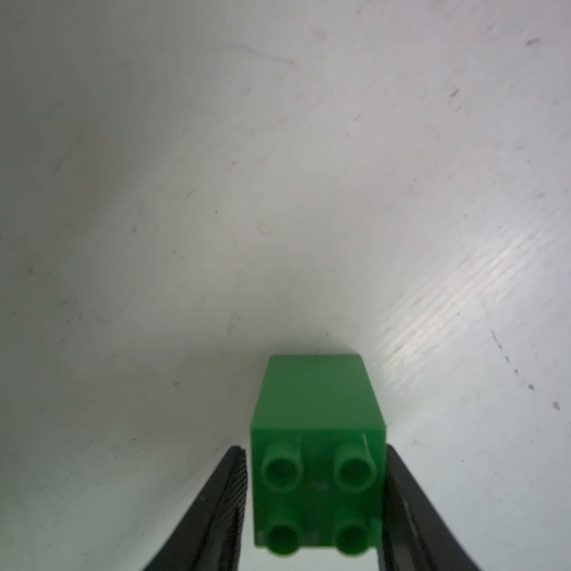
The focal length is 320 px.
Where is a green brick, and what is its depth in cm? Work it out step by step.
Pixel: (319, 433)
Opposite edges: (251, 455), (385, 455)
Apparent size = 385 − 251 = 134 px
Real size ≈ 3.2 cm
Depth = focal length × real size / apparent size = 320 × 3.2 / 134 = 7.6 cm
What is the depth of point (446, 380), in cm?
11.1
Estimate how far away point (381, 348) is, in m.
0.109
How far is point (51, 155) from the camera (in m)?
0.098
